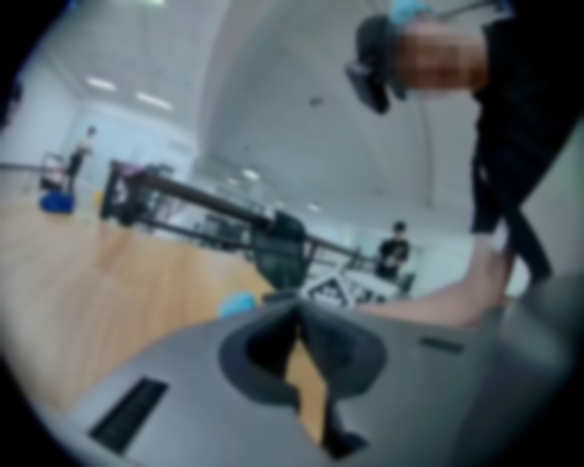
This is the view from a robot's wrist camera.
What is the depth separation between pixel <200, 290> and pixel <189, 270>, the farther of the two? 2.7 inches
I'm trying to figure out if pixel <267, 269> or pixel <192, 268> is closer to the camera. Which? Pixel <192, 268>
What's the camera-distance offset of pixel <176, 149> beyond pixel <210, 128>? 57.5 inches
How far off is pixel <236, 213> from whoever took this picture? 31.2 inches
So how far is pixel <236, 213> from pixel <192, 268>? 17.6 inches
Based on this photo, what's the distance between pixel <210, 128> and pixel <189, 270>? 118.1 inches
